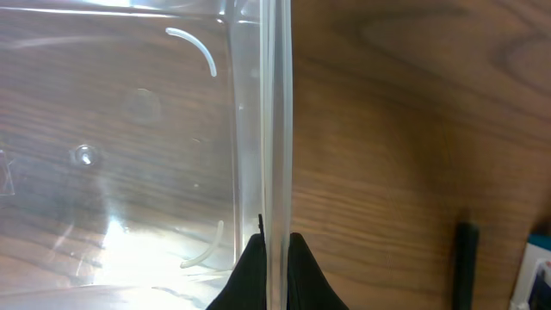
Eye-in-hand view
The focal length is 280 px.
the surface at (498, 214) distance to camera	9.5 in.
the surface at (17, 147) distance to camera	7.8 in.
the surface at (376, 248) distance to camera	9.1 in.
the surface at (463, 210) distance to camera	9.4 in.
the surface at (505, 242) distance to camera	9.6 in.
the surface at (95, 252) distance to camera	8.2 in.
